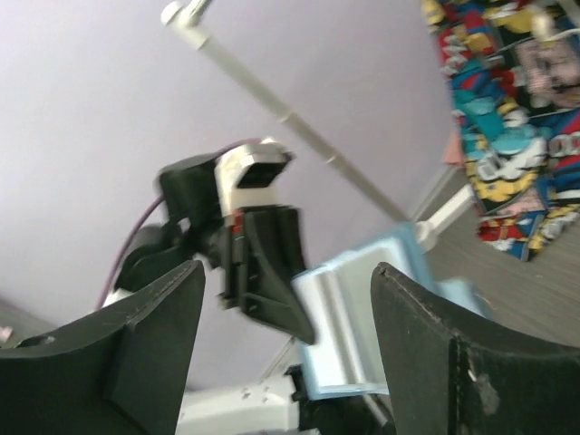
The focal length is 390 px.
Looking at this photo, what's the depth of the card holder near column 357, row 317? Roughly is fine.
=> 11 in.
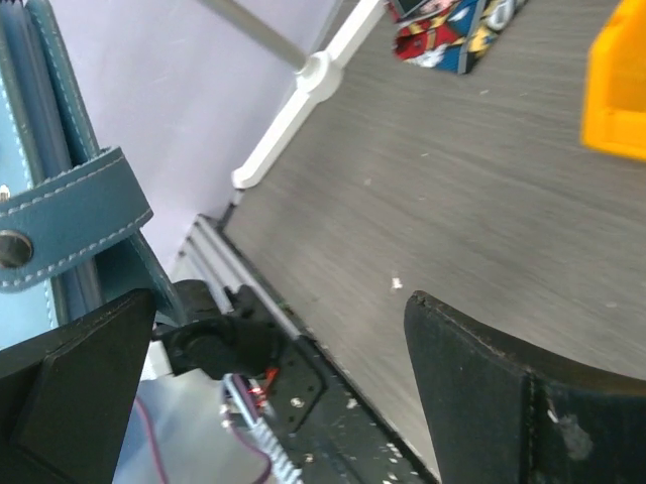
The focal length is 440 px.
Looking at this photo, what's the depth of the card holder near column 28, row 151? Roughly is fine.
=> 4 in.
